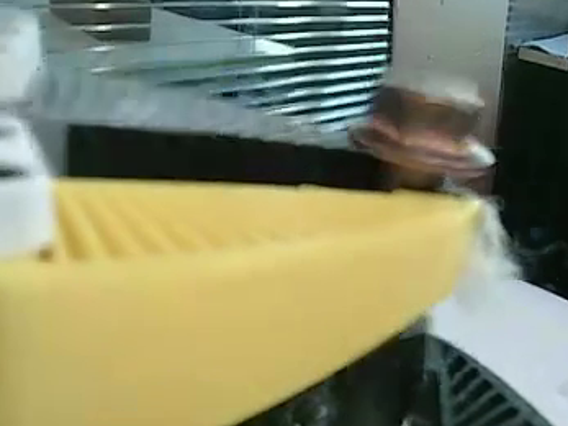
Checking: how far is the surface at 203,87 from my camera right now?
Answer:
Approximately 107.8 cm.
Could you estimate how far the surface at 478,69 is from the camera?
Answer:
Approximately 152.8 cm.
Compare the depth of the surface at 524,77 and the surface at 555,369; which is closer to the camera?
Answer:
The surface at 555,369.
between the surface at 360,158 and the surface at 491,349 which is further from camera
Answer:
The surface at 491,349.
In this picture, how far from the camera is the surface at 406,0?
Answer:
Approximately 125.8 cm.
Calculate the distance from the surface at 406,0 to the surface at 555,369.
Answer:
Approximately 97.0 cm.
